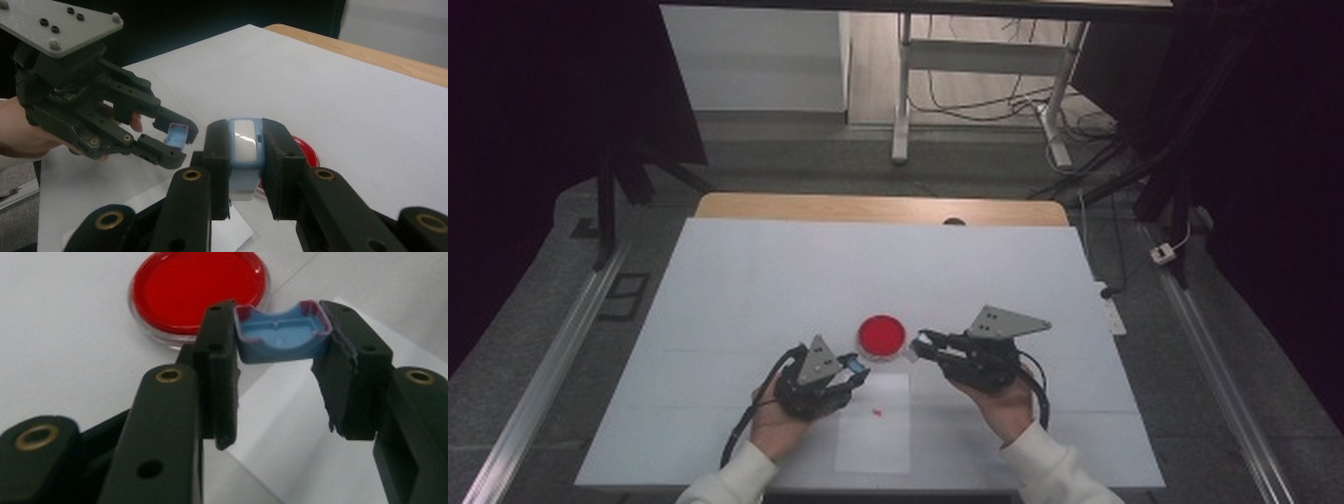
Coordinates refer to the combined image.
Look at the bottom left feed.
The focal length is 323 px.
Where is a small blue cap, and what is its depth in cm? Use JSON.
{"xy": [282, 332], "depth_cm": 8.1}
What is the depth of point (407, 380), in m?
0.065
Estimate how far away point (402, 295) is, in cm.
19.0
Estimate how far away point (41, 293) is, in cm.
20.1
